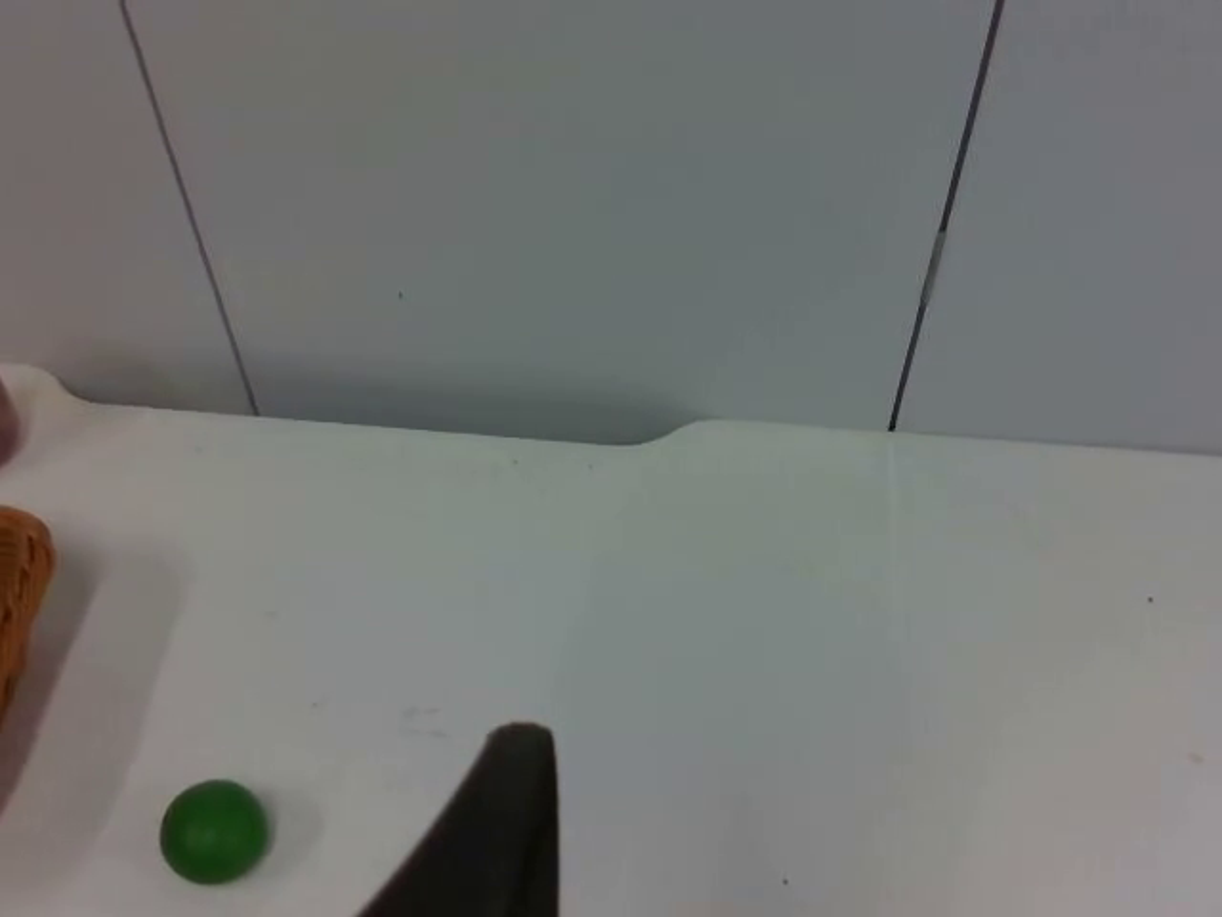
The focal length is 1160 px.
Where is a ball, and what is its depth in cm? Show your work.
Pixel: (212, 830)
Endpoints: (161, 832), (273, 832)
Apparent size = 273 - 161 = 112 px
Physical size ~ 4.7 cm
Distance = focal length * physical size / apparent size = 1160 * 4.7 / 112 = 48.7 cm
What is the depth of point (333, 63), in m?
0.569
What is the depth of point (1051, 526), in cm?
66.6
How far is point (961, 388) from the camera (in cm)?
68.4
